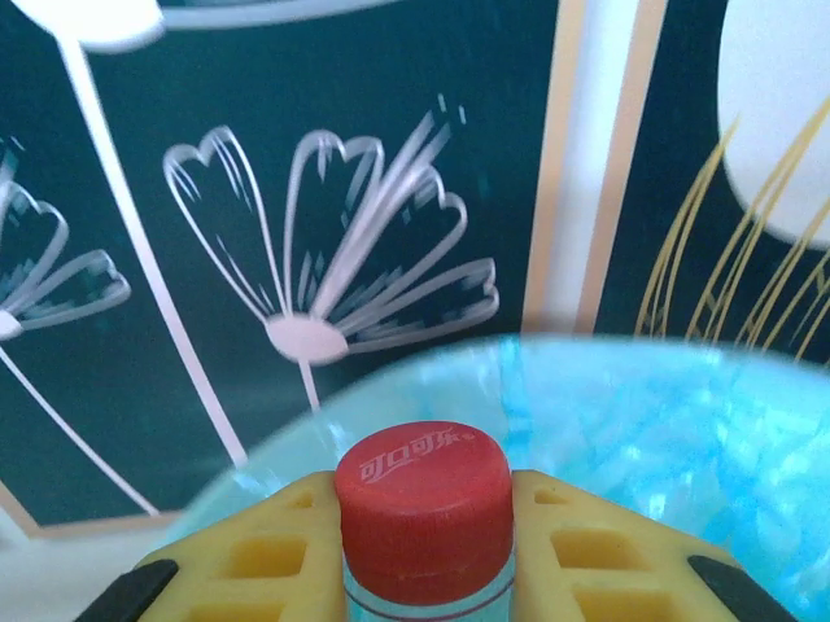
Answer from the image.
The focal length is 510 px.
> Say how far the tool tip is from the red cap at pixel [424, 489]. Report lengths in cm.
2.2 centimetres.
